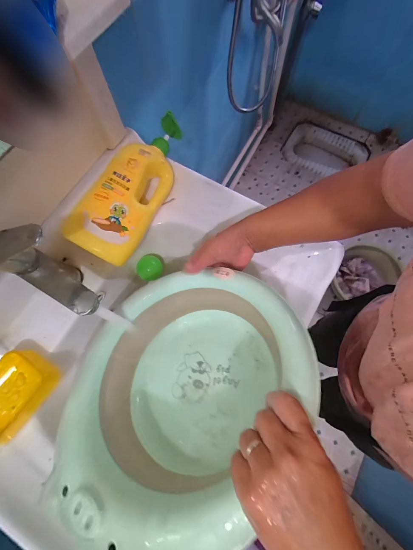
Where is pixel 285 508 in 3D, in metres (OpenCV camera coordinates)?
(0.058, 0.170, 0.178)

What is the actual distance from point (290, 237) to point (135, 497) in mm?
357

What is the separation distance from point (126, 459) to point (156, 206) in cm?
38.7

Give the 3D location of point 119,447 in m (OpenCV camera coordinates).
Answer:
(-0.117, 0.231, 0.328)

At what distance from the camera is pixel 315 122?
164.5 centimetres

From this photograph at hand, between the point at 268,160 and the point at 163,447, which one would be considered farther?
the point at 268,160

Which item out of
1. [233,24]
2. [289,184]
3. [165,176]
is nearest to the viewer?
[165,176]

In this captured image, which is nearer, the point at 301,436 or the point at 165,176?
the point at 301,436

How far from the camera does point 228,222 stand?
0.478 metres

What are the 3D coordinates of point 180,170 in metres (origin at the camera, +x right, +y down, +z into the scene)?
(-0.049, -0.201, 0.470)

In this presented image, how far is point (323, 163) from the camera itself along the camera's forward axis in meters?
1.527

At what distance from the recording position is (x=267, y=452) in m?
0.199

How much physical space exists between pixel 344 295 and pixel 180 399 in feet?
3.546

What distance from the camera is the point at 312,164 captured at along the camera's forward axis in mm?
1516

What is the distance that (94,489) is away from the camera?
242mm

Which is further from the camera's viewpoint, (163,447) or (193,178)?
(193,178)

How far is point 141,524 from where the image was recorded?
0.220m

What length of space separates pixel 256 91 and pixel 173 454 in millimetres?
1324

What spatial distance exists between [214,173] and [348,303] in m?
1.019

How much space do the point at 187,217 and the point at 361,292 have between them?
105.8 centimetres

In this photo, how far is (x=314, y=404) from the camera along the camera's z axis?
0.763ft

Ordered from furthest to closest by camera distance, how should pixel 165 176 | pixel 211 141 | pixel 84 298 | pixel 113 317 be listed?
pixel 211 141, pixel 165 176, pixel 113 317, pixel 84 298

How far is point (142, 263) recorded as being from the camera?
1.676 ft
